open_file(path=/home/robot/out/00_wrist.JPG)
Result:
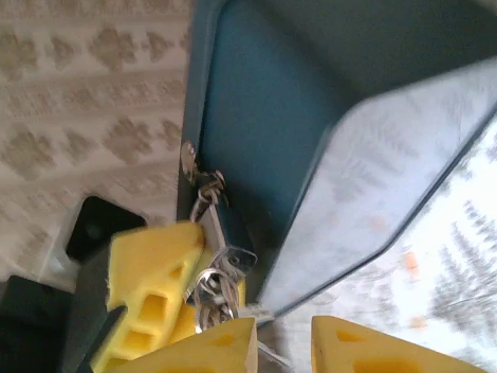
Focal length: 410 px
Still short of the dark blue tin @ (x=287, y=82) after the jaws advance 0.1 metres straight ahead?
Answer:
No.
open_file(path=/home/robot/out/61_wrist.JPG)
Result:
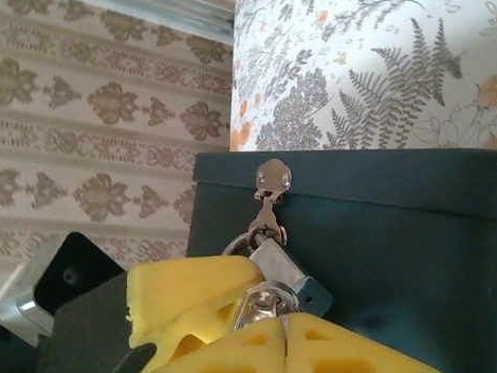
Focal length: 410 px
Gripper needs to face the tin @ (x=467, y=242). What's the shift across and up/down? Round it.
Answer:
The offset is 0.04 metres to the right and 0.02 metres up.
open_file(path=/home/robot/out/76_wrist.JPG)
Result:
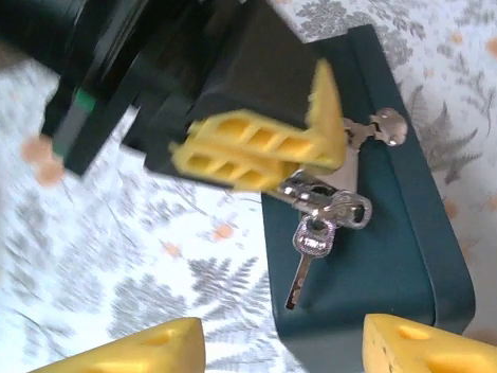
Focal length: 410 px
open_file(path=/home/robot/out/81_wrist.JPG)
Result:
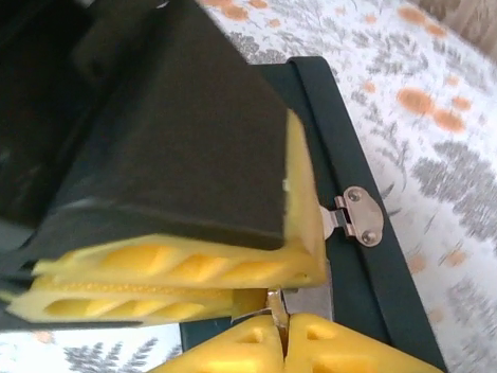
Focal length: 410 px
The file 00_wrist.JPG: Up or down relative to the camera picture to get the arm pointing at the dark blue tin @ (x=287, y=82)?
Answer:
Up.
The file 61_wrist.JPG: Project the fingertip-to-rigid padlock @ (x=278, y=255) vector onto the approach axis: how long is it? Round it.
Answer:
Looks like 0.04 metres.
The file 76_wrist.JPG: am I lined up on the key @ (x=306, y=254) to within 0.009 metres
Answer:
No.
